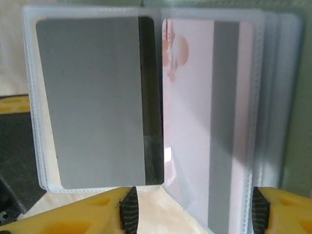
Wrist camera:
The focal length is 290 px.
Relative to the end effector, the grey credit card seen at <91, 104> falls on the left.
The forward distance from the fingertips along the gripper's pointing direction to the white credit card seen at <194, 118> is 3 cm.
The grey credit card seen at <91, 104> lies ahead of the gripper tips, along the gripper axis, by 5 cm.
